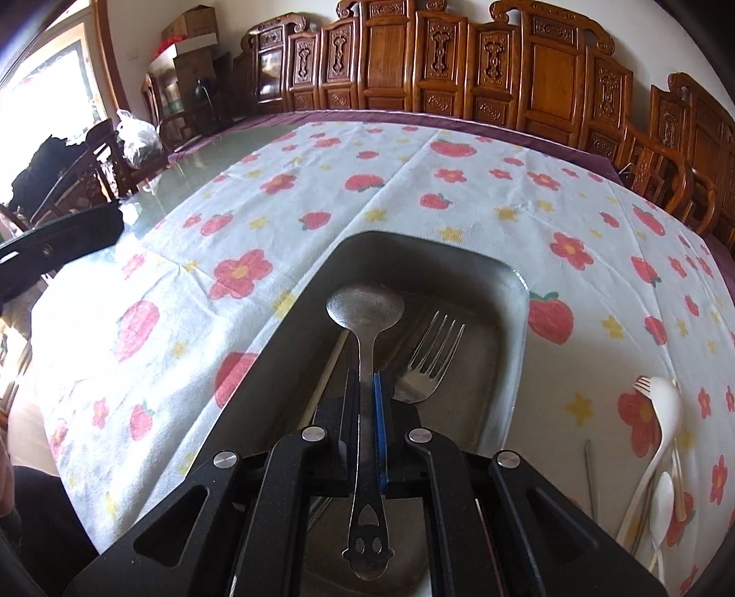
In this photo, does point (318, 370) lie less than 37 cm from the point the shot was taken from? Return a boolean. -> true
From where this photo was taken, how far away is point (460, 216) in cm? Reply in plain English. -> The depth of point (460, 216) is 27.8 cm.
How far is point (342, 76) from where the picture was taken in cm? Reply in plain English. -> In camera coordinates, point (342, 76) has a depth of 99.5 cm.
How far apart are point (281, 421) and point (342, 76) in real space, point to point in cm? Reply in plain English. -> The estimated distance from point (342, 76) to point (281, 421) is 144.0 cm.
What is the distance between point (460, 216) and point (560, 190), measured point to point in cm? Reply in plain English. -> Taking depth into account, point (460, 216) and point (560, 190) are 20.2 cm apart.
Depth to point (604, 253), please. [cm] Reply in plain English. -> The estimated depth of point (604, 253) from the camera is 23.2 cm.
